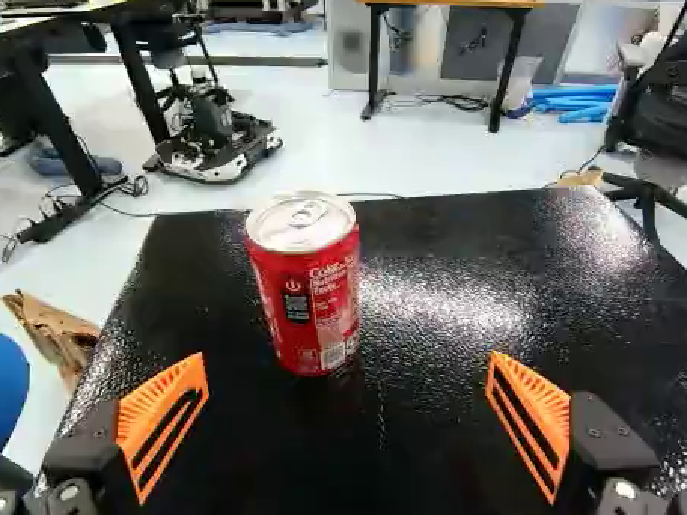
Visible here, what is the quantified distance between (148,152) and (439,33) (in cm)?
213.2

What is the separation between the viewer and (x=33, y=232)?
1.624 m

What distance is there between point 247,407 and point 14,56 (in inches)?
70.32

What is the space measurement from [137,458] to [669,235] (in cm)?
212.7

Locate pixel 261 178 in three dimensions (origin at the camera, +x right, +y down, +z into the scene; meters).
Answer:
(-0.455, -0.435, 2.045)

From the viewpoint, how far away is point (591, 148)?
7.433 ft

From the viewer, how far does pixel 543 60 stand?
2659mm

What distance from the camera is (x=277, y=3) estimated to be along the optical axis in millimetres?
4607

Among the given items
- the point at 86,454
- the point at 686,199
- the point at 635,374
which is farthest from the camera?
the point at 686,199

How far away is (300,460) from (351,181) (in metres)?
1.882

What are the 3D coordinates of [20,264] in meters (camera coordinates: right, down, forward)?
(-1.395, 0.031, 1.537)

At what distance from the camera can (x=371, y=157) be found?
2.209 metres

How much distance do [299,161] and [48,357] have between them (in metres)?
1.560

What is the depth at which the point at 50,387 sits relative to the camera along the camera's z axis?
3.562 feet

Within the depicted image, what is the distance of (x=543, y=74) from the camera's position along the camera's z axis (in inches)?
107.12

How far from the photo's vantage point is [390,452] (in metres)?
0.192

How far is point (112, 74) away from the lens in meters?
3.585

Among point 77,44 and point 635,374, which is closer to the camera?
point 635,374

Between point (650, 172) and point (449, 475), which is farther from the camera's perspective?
point (650, 172)

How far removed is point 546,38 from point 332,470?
10.525 feet

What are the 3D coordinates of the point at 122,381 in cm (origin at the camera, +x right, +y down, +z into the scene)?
(-14.1, 8.0, 22.3)

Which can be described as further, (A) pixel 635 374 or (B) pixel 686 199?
(B) pixel 686 199

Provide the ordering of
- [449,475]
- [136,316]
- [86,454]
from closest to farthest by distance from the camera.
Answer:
[86,454], [449,475], [136,316]
